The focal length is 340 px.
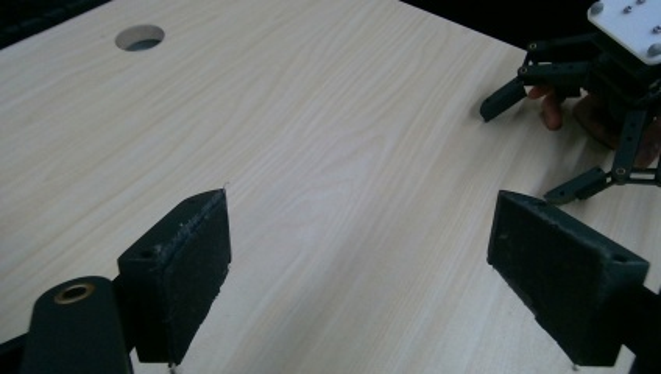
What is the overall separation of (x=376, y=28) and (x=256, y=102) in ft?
0.584

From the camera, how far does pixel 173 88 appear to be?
0.319 metres

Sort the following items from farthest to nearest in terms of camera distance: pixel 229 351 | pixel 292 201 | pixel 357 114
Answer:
1. pixel 357 114
2. pixel 292 201
3. pixel 229 351

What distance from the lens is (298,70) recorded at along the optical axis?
0.341m

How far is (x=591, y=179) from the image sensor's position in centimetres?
23.5

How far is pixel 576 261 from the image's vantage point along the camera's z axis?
0.224 ft

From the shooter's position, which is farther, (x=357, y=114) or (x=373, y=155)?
(x=357, y=114)

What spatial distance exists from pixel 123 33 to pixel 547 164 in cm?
44.5

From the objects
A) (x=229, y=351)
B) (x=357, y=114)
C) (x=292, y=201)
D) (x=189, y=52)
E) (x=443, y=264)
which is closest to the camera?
(x=229, y=351)

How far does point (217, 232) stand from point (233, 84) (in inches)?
10.62

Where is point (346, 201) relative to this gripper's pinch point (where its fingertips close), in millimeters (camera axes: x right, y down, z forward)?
(3, 4, 144)

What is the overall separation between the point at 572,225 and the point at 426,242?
17.3 centimetres

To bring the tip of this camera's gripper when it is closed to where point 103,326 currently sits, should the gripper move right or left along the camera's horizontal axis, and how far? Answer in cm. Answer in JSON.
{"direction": "left", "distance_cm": 4.5}

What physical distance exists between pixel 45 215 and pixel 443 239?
0.285 metres

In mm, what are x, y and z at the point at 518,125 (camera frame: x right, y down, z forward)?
(174, -57, 312)

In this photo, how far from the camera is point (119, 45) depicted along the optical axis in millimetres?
360

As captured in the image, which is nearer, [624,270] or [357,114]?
[624,270]

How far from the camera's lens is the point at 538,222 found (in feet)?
0.256

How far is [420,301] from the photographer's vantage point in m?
0.219

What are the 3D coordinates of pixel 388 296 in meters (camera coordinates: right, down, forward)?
(0.038, 0.071, 0.220)

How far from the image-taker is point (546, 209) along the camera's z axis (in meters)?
0.081

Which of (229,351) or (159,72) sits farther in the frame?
(159,72)

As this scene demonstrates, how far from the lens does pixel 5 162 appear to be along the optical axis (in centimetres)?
26.1

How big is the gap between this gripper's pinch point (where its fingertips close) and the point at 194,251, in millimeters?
56

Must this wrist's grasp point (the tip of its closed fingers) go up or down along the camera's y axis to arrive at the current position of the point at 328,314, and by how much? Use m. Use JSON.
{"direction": "down", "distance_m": 0.072}

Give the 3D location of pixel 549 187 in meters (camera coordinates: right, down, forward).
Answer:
(0.179, 0.000, 0.274)

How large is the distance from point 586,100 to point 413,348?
27.8 cm
